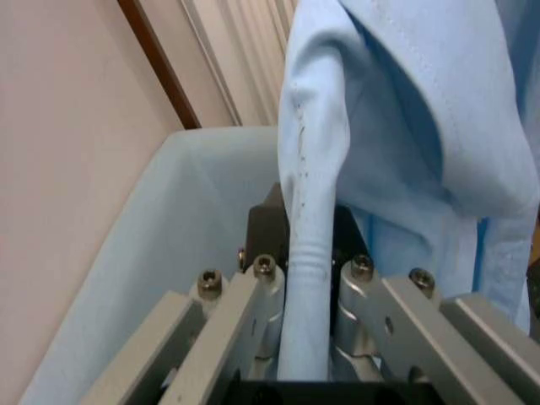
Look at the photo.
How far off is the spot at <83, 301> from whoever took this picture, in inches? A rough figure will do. approx. 17 inches
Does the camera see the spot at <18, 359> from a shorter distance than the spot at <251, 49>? yes
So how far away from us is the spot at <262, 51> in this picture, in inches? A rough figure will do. approx. 43 inches
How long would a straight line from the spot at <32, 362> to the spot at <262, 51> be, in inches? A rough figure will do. approx. 39 inches
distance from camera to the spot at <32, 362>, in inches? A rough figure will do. approx. 15 inches
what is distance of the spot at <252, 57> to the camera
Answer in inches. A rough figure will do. approx. 43 inches
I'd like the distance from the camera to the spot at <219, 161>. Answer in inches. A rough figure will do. approx. 28 inches
